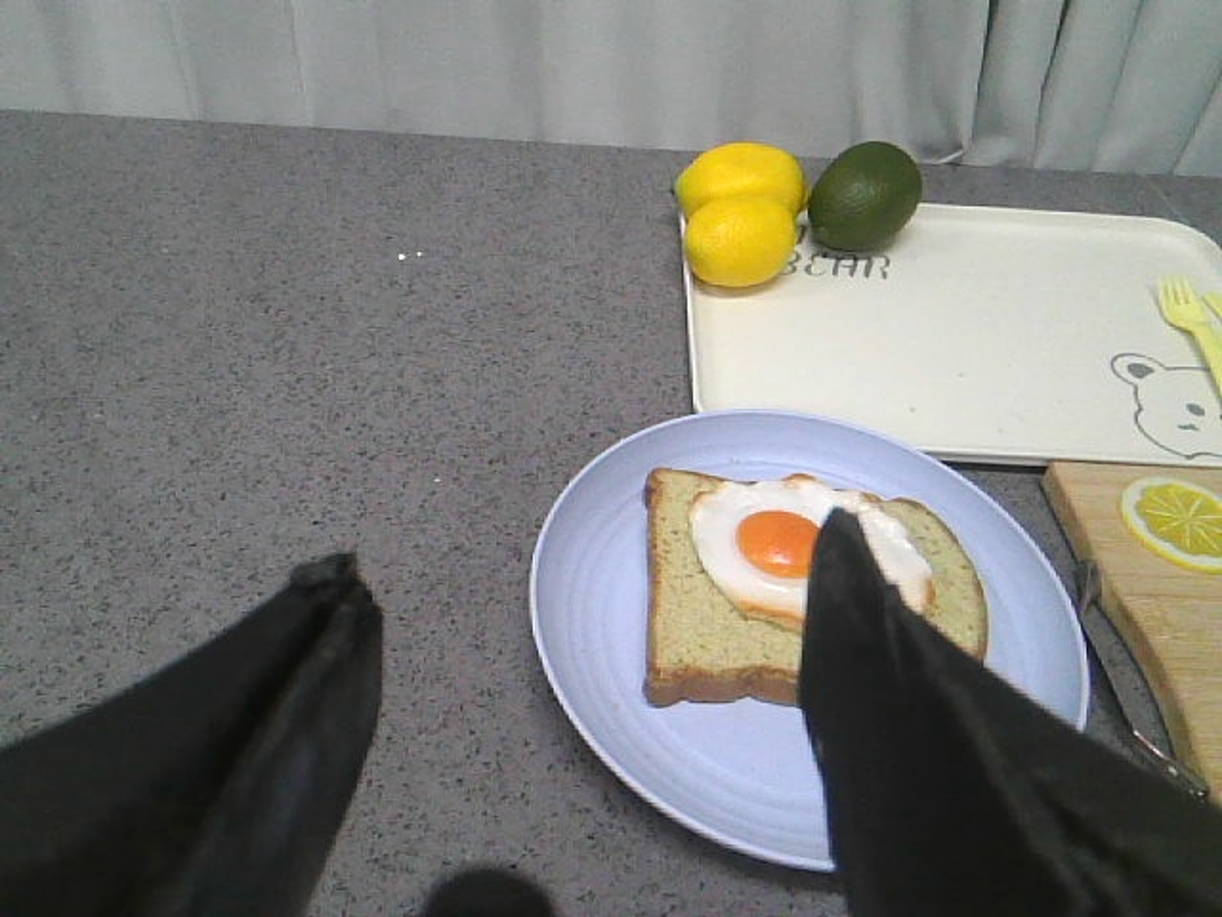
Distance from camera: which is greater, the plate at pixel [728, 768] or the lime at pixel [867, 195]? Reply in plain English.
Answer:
Of the plate at pixel [728, 768] and the lime at pixel [867, 195], the one with the larger depth is the lime.
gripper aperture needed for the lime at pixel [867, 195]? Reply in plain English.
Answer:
The lime at pixel [867, 195] measures 0.079 m across.
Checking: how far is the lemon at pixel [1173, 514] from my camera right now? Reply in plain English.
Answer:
From where the picture was taken, the lemon at pixel [1173, 514] is about 0.446 m away.
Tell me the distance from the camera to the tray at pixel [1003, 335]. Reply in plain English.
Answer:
The estimated depth of the tray at pixel [1003, 335] from the camera is 0.581 m.
